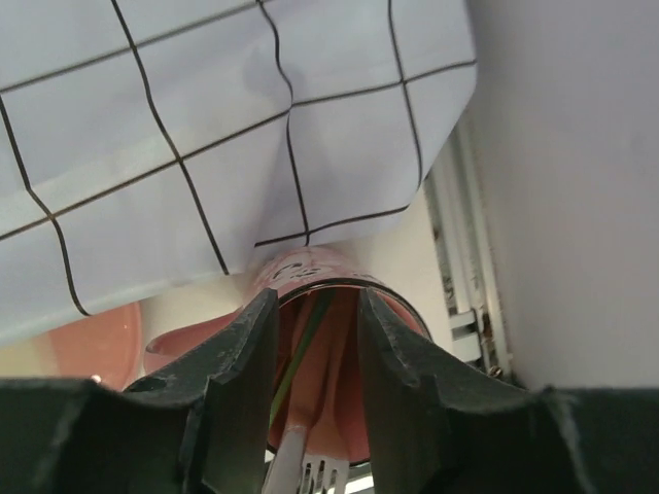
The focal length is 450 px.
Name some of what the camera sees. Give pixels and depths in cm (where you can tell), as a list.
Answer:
- booth wall (624,185): 22.9 cm
- plate (93,345): 27.3 cm
- pink cup (310,272)
- white fork (326,462): 20.3 cm

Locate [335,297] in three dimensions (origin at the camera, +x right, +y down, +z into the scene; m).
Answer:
(0.002, 0.024, 0.212)

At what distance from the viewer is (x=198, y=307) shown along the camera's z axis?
0.282 meters

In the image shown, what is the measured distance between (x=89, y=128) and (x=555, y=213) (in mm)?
289

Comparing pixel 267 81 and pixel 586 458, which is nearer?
pixel 586 458

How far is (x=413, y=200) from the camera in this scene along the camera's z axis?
0.979 feet

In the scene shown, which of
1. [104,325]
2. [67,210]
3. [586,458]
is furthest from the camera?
[104,325]

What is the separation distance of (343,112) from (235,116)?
0.065 m

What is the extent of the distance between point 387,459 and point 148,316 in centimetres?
22.9

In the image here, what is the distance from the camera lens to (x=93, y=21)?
0.830 ft

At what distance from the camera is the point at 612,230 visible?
0.802 ft

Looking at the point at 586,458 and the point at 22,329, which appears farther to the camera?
the point at 22,329

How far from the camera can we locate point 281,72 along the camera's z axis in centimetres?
26.8

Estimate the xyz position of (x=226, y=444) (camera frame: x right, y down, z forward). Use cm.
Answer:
(-1.5, 2.9, 6.6)

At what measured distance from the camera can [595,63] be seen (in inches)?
8.90

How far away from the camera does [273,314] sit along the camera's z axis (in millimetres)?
122

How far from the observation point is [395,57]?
0.915 feet

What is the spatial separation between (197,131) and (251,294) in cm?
10.2
